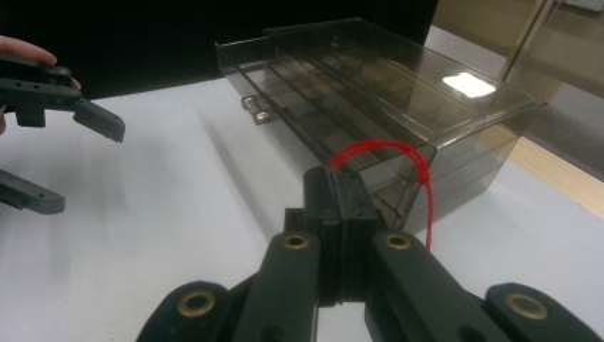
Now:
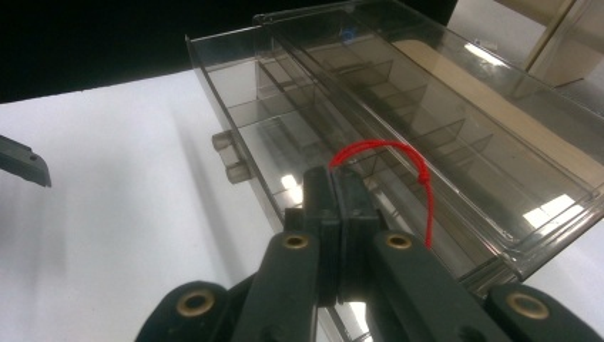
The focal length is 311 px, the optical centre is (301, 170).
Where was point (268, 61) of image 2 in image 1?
[275, 66]
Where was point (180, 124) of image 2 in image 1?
[203, 117]
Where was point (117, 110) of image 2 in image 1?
[152, 108]
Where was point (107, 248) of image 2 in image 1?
[156, 196]
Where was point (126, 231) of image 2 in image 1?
[169, 185]
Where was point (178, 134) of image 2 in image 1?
[203, 123]
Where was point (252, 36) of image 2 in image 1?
[261, 46]
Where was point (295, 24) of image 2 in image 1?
[294, 36]
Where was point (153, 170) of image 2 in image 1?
[185, 147]
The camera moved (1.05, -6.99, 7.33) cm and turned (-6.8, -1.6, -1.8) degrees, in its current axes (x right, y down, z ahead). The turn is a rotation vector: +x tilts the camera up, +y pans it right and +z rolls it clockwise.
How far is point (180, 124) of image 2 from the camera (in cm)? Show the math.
In image 1: (203, 117)
Lens distortion: small
Without the rotation = (203, 117) rotated by (6.8, 1.6, 1.8) degrees = (212, 76)
Shift in y = 76 - 124 = -48 px
Pixels from centre = 76 - 170 = -94 px
Depth = (focal length * move down - pixels from centre * move ahead) / shift = (311 * (-6.99) - (-94) * 7.33) / (-48) = (-2173.89 - (-689.02)) / (-48) = -1484.87 / (-48) = 30.9 cm
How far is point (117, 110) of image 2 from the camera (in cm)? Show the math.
In image 1: (152, 108)
Lens distortion: small
Without the rotation = (152, 108) rotated by (6.8, 1.6, 1.8) degrees = (161, 65)
Shift in y = 65 - 110 = -45 px
Pixels from centre = 65 - 170 = -105 px
Depth = (focal length * move down - pixels from centre * move ahead) / shift = (311 * (-6.99) - (-105) * 7.33) / (-45) = (-2173.89 - (-769.65)) / (-45) = -1404.24 / (-45) = 31.2 cm
